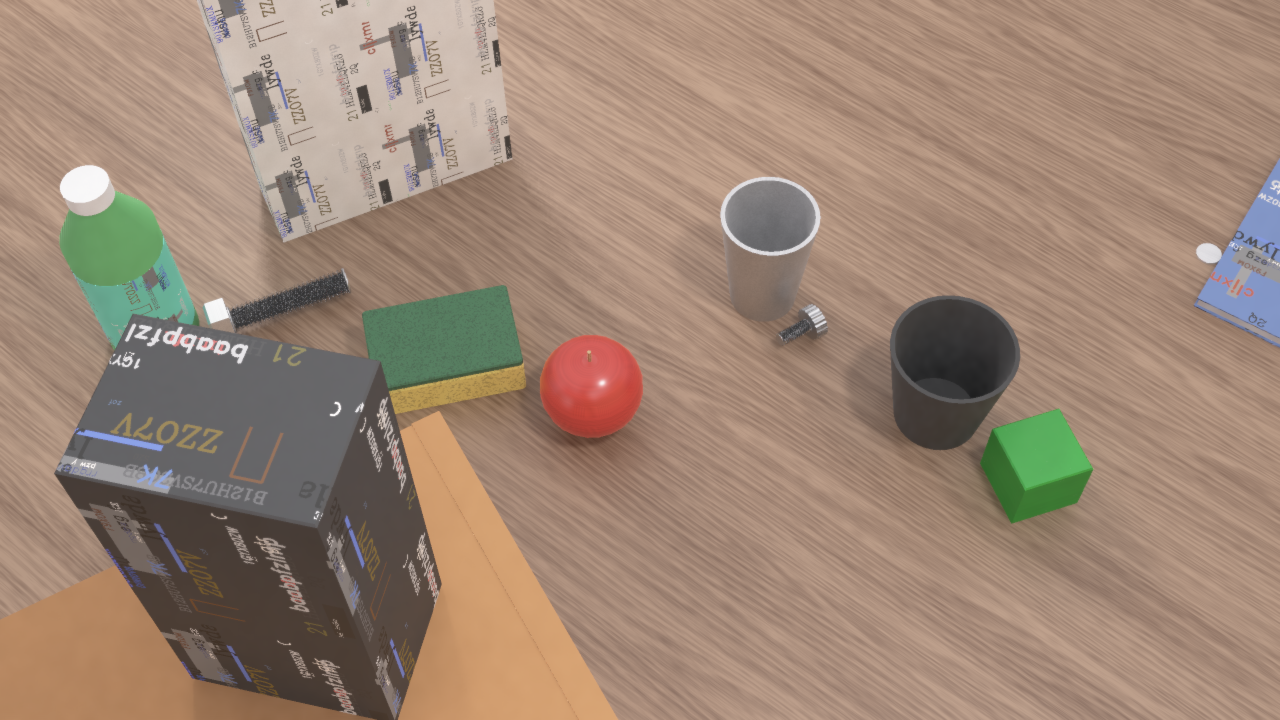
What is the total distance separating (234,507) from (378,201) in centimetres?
70.7

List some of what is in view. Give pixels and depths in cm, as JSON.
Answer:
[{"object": "coin", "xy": [1208, 253], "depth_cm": 113.4}, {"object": "box", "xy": [260, 512], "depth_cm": 47.5}]

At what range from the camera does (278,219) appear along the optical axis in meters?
1.127

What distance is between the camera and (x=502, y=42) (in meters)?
1.259

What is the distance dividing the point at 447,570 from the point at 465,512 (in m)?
0.028

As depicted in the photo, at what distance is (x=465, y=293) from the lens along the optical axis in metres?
1.079

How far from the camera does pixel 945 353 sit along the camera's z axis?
1057mm

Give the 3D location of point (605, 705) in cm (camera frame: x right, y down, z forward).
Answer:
(-1.4, 13.7, 62.0)

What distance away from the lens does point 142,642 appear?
63.7 cm

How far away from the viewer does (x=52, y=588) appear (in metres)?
1.000

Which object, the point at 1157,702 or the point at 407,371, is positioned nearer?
the point at 1157,702

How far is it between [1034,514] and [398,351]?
1.430 ft

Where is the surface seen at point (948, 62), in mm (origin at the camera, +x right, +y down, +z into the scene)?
(246, -237, 1242)

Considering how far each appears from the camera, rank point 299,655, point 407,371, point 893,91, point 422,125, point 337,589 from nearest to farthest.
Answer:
point 337,589 < point 299,655 < point 407,371 < point 422,125 < point 893,91

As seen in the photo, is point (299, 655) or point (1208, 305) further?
point (1208, 305)

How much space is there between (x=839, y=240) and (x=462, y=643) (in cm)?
59.2

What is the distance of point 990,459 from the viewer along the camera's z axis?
102.2 cm

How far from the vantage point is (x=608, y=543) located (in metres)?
1.014
